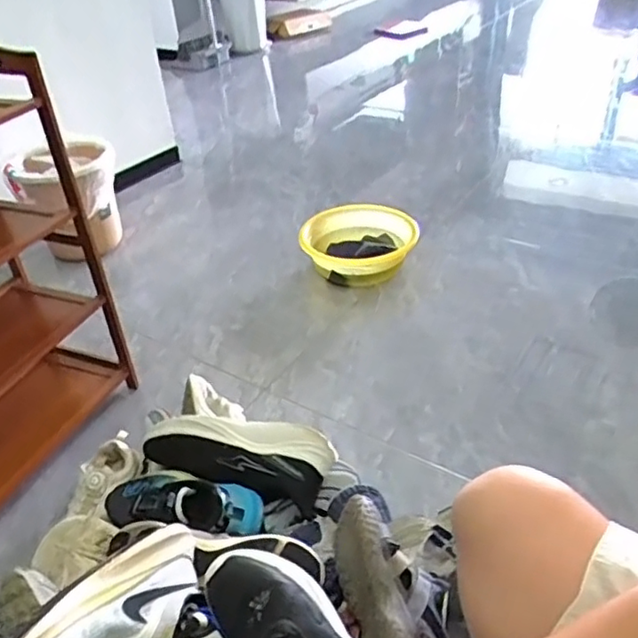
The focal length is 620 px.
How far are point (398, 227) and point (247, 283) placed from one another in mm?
405

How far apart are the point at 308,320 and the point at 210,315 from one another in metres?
0.228

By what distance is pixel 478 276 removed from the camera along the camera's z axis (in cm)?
143.8

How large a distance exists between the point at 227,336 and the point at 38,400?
397 mm

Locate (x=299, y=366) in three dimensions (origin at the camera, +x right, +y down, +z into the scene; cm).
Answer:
(-3.9, 9.7, 126.6)

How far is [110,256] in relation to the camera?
1690mm

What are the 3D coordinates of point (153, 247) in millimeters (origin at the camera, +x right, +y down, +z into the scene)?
(-425, -183, 1599)

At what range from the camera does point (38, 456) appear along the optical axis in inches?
44.92

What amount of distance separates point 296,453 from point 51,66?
1.818 meters

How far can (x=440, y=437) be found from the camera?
1111mm

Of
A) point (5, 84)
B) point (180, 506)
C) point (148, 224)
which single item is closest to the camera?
point (180, 506)

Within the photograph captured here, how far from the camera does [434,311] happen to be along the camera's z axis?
4.627 ft

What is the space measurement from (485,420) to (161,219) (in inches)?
43.72

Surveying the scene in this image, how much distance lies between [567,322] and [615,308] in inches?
6.48

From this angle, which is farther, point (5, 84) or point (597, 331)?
point (597, 331)

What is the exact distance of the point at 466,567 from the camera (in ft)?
1.611

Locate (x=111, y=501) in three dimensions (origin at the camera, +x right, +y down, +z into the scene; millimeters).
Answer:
(-302, 266, 909)

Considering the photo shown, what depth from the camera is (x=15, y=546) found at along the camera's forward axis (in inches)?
38.59

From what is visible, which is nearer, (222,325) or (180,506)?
(180,506)

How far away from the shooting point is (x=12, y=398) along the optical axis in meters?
1.137

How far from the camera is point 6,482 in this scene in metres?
1.110

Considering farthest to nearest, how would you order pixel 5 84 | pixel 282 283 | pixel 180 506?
pixel 282 283 → pixel 5 84 → pixel 180 506

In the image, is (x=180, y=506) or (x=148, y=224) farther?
(x=148, y=224)
